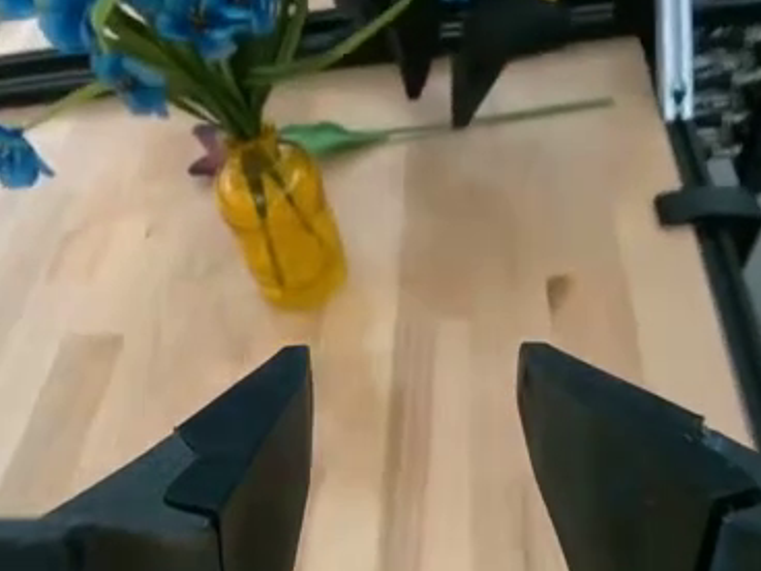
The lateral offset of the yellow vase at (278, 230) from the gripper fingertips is 5.2 centimeters left.
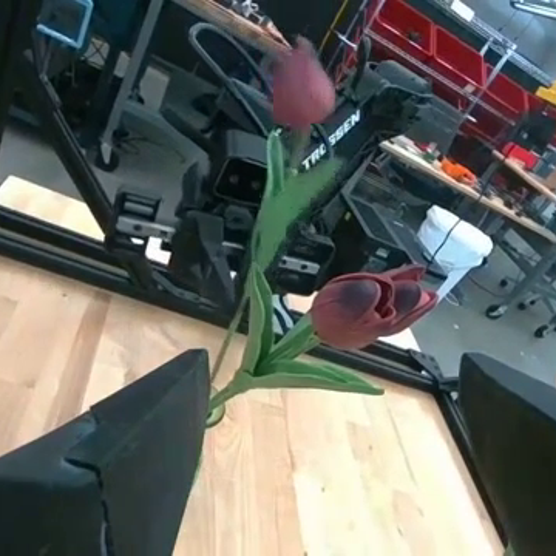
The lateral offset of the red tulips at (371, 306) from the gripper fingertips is 2.6 centimeters right.
